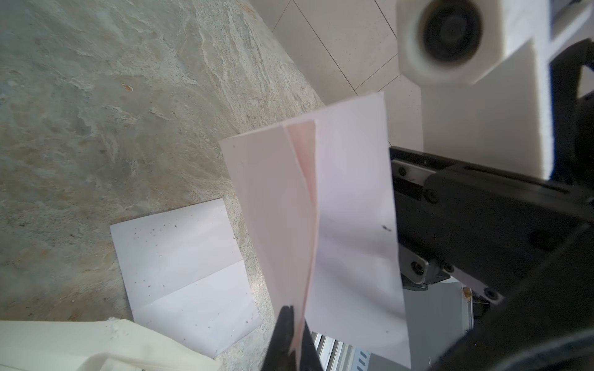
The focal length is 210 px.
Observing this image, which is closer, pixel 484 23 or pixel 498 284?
pixel 484 23

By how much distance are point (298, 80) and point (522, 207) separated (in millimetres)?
480

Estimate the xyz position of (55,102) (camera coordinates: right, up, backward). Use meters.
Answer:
(-0.244, 0.095, -0.219)

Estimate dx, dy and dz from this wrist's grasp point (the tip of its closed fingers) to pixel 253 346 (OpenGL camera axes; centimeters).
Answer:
(-4.2, -12.9, -17.5)

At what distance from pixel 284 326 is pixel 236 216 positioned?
0.776 ft

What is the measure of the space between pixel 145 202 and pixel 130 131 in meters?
0.086

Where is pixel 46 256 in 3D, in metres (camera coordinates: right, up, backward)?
(-0.217, -0.049, -0.187)

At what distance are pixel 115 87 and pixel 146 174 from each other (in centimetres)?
11.0

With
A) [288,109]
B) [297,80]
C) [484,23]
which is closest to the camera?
[484,23]

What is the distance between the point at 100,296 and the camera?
200 millimetres

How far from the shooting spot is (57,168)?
0.207 m

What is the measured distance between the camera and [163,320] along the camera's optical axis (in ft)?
0.723

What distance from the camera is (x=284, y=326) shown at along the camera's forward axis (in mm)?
77

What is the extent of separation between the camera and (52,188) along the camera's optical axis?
20.1 cm

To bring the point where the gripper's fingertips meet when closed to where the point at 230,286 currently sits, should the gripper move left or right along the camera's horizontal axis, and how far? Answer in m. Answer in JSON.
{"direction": "left", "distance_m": 0.072}

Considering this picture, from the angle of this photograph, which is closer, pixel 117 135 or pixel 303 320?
pixel 303 320

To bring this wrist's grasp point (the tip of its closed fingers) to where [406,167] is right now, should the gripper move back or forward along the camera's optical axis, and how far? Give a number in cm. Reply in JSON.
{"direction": "forward", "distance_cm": 3.0}

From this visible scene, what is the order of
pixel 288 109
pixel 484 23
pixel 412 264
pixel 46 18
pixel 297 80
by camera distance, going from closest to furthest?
pixel 484 23 < pixel 412 264 < pixel 46 18 < pixel 288 109 < pixel 297 80

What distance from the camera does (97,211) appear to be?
21.6cm

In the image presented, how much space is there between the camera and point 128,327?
0.204 meters

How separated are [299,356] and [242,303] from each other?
0.774 ft

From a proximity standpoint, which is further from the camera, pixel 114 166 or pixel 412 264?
pixel 114 166

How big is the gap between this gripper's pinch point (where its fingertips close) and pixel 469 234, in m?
0.092

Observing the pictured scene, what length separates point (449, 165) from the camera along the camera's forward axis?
109 mm

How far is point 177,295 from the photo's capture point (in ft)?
0.766

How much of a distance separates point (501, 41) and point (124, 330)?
1.017 feet

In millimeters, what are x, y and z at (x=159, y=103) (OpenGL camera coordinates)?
(-172, 119, -281)
